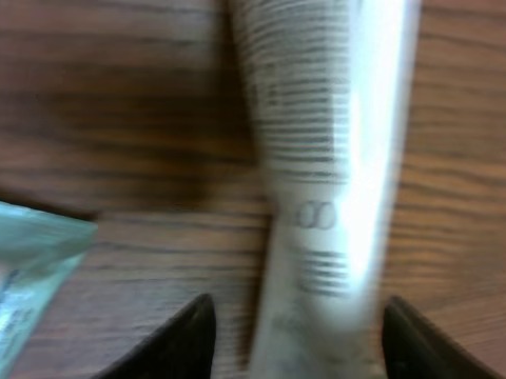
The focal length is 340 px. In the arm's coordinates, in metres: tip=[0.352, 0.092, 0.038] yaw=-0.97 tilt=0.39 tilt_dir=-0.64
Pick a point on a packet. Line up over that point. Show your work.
Packet: pixel (24, 243)
Where the gripper would land: (258, 247)
Gap right in the image: about -0.071 m
Gap up in the image: about 0.016 m
Image right, in the arm's axes = (cos(yaw), sin(yaw)) = (cos(-0.97), sin(-0.97)) = (0.565, -0.825)
Image up, in the arm's axes = (-sin(yaw), cos(yaw)) = (0.825, 0.565)
Move = gap right * image right + gap up * image up = -0.071 * (0.565, -0.825) + 0.016 * (0.825, 0.565) = (-0.027, 0.068) m
Goal = tip + move = (0.352, 0.092) + (-0.027, 0.068) = (0.325, 0.160) m
Length of the move = sqrt((-0.027)^2 + 0.068^2) = 0.073 m
Lined up already (within 0.02 m)? 0.073 >= 0.02, so no
